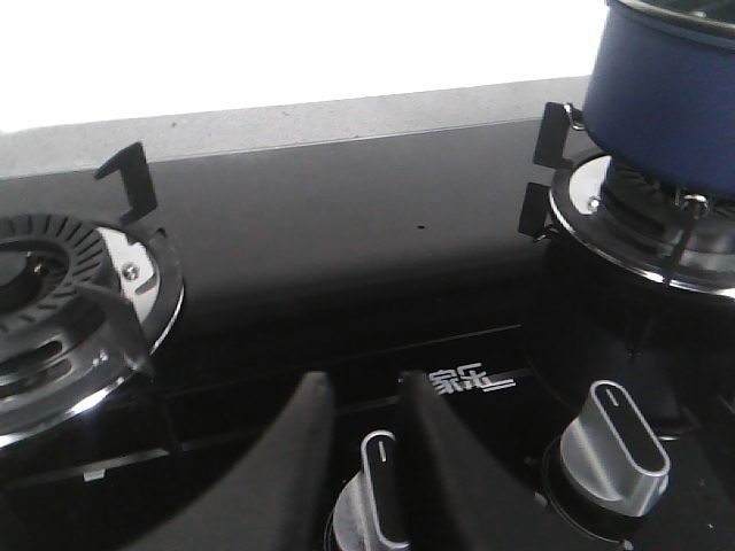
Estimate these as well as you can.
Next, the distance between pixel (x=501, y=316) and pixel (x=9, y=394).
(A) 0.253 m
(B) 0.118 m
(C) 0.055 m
(A) 0.253 m
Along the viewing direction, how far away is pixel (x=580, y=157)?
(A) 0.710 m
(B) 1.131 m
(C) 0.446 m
(C) 0.446 m
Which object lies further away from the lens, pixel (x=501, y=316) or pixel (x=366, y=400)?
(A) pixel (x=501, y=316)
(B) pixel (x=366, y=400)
(A) pixel (x=501, y=316)
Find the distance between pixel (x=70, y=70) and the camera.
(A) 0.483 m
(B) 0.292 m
(A) 0.483 m
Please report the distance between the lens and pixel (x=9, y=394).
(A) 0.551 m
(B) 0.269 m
(B) 0.269 m
